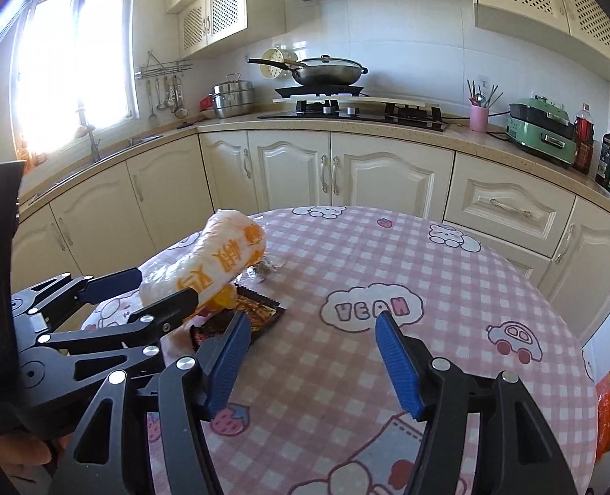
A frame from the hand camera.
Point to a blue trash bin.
I don't see any blue trash bin in this image.
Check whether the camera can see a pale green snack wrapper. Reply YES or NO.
NO.
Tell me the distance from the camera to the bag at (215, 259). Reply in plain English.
About 182mm.
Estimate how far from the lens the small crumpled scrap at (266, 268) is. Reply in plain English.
I'd say 253mm.
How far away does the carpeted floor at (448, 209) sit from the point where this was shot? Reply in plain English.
I can't spot any carpeted floor.
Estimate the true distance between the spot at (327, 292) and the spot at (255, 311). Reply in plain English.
They're about 72mm apart.
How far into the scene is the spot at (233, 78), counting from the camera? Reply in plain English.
Somewhere near 1275mm.
